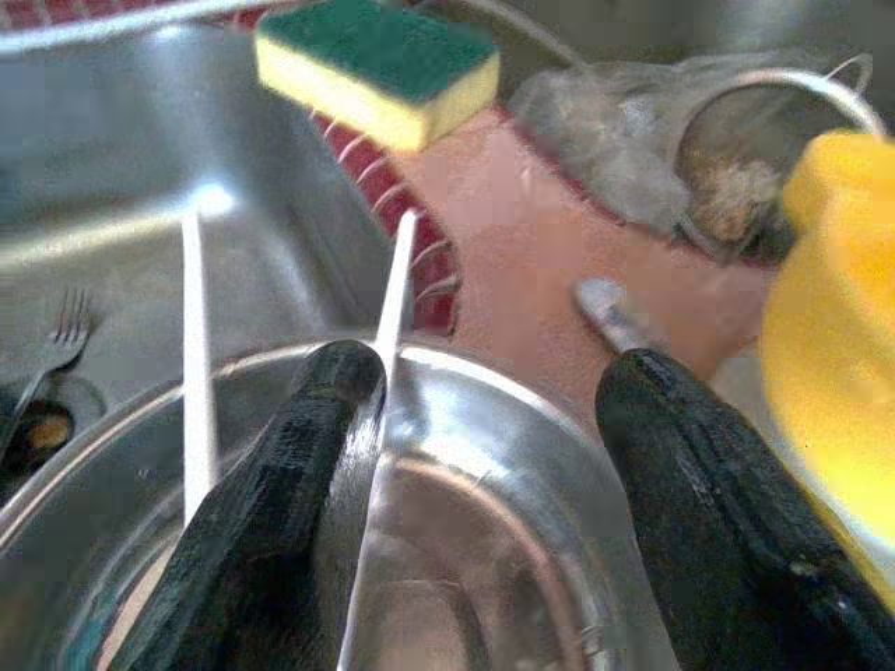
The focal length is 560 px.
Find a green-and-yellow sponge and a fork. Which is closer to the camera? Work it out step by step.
Green-and-yellow sponge: pixel (399, 76), depth ~ 23.9 cm
Fork: pixel (63, 345), depth ~ 36.4 cm
Comparison: 23.9 < 36.4
Closer: green-and-yellow sponge
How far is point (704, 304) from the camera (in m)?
0.20
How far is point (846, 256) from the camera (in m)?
0.12
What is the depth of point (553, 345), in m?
0.19
